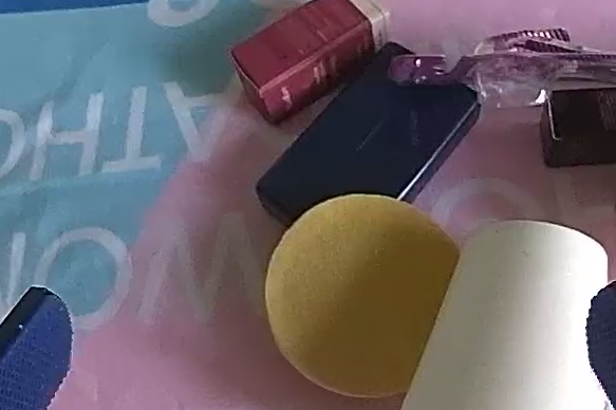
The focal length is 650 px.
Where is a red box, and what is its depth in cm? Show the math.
Location: (310, 51)
Edges: (245, 93), (376, 4)
Apparent size = √((376 − 245)² + (93 − 4)²) = 158 px
Real size ≈ 7.0 cm
Depth = focal length × real size ÷ apparent size = 650 × 7.0 ÷ 158 = 28.8 cm
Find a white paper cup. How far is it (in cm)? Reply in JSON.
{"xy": [505, 368], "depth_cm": 17.1}
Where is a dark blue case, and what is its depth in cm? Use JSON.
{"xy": [373, 146], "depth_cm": 25.9}
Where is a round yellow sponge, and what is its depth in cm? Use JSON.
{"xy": [357, 294], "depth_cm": 22.4}
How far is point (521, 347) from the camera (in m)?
0.175
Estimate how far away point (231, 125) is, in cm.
29.8
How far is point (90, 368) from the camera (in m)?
0.247
